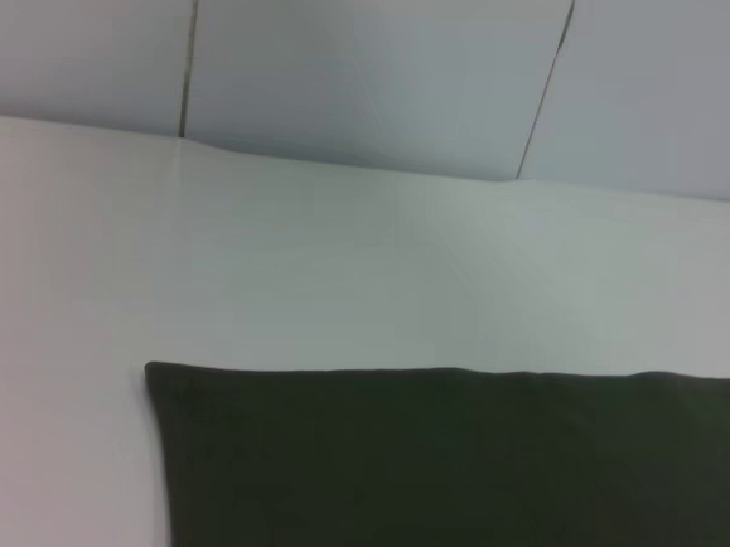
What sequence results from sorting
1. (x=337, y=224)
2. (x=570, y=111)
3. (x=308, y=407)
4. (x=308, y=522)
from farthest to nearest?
(x=570, y=111), (x=337, y=224), (x=308, y=407), (x=308, y=522)

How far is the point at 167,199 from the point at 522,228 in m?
0.329

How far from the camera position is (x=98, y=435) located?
1.182 feet

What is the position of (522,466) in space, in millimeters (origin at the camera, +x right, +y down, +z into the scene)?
(82, 101, 403)

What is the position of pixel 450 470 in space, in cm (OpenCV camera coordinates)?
(4.3, 10.0, 38.8)

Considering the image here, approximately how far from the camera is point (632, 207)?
86.1 centimetres

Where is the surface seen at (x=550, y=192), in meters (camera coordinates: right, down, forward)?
(0.204, -0.090, 0.856)

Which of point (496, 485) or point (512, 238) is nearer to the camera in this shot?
point (496, 485)

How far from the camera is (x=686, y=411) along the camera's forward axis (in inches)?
19.14

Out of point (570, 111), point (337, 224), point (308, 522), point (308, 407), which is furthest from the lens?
point (570, 111)

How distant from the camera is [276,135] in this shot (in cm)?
78.6

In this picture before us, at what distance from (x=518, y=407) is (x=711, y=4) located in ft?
1.943

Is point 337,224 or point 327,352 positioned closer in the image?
point 327,352

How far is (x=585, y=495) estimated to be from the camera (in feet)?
1.289

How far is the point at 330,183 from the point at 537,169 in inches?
10.41

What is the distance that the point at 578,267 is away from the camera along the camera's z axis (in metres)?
0.670

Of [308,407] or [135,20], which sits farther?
[135,20]

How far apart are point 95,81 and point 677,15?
59.6 centimetres

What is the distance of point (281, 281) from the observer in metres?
0.535

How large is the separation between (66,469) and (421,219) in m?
0.429

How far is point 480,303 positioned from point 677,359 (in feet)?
0.462

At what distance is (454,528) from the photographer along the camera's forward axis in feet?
1.156

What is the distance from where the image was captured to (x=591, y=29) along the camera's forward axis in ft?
2.641
